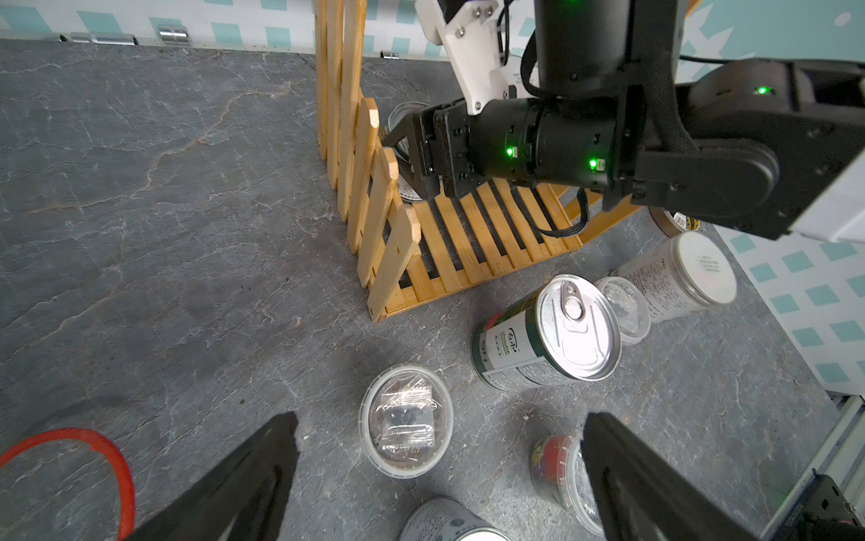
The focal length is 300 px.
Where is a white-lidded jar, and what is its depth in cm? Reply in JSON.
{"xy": [683, 277], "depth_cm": 32.8}
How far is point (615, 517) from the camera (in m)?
0.080
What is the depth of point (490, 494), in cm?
27.1
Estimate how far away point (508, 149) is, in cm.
21.4
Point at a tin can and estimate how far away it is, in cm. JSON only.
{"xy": [554, 341], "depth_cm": 21.5}
